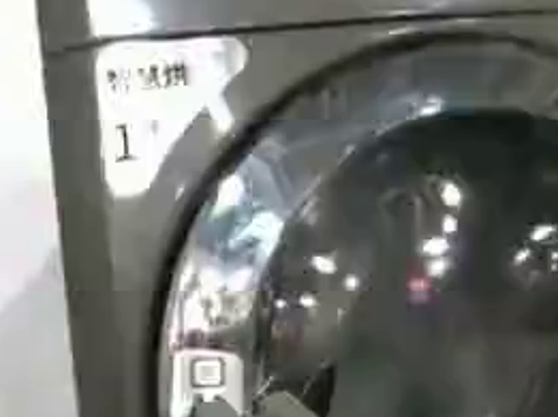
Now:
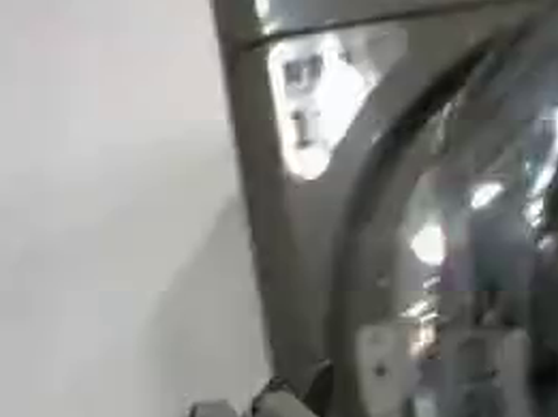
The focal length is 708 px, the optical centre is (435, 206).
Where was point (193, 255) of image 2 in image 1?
[33, 276]
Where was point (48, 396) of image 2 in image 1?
out of view
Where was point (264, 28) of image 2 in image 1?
[91, 33]
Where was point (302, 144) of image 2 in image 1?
[125, 158]
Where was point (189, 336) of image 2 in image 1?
[22, 365]
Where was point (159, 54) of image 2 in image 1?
[8, 58]
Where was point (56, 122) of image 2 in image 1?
out of view
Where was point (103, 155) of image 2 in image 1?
out of view
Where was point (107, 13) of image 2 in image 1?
out of view
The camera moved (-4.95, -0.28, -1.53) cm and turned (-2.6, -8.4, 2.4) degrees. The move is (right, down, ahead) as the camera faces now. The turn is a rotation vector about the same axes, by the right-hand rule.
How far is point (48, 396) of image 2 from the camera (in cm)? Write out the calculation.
In image 1: out of view, so can't triangulate
Estimated depth ~ 122.6 cm
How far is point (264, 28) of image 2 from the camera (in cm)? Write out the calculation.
In image 1: (91, 33)
Lens distortion: small
With the camera's turn undone = (91, 33) rotated by (2.6, 8.4, -2.4) degrees = (201, 21)
Disparity in x = 201 - 264 = -63 px
Pixels from centre = 201 - 435 = -234 px
Depth = (focal length * move right - pixels from centre * move ahead) / disparity = (708 * (-4.95) - (-234) * (-1.53)) / (-63) = (-3504.6 - 358.02) / (-63) = -3862.62 / (-63) = 61.3 cm
